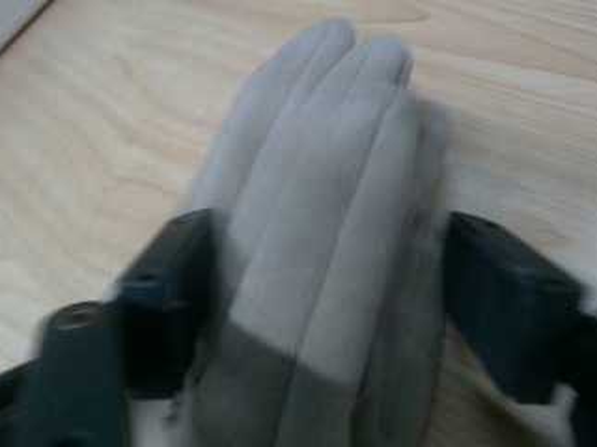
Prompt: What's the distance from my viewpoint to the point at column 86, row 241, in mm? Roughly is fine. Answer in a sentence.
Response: It's roughly 145 mm from the lens.

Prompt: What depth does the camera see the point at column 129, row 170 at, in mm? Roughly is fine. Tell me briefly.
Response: Depth: 154 mm.

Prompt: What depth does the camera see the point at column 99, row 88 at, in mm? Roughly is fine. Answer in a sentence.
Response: It's about 178 mm away.

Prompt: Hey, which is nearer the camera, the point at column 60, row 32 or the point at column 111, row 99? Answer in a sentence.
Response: The point at column 111, row 99 is nearer the lens.

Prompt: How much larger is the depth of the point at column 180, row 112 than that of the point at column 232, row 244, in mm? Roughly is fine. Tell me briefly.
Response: Something like 70 mm.

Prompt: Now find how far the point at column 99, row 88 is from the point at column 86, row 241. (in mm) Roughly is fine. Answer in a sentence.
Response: It comes to 76 mm.

